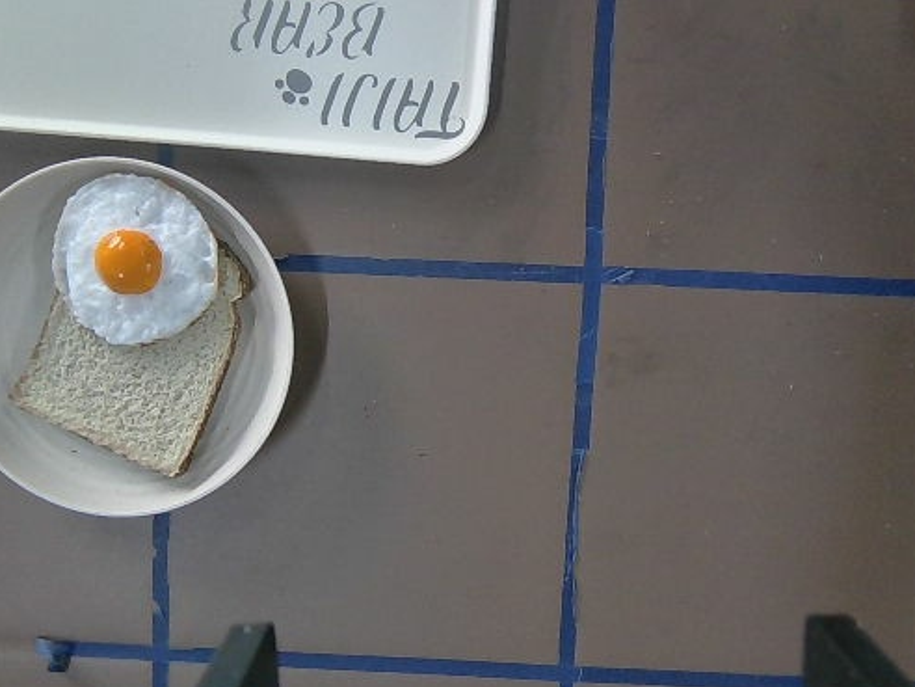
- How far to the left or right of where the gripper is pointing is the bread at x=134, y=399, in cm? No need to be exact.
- 20 centimeters left
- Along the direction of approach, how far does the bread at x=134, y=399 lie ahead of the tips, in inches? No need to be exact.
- Approx. 13 inches
